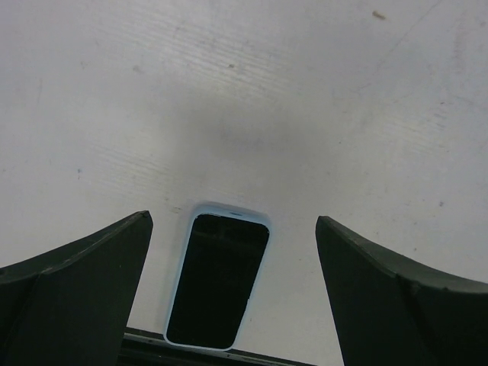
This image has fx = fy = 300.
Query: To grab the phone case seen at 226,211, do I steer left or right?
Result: left
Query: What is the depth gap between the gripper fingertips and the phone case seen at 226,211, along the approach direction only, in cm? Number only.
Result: 7.6
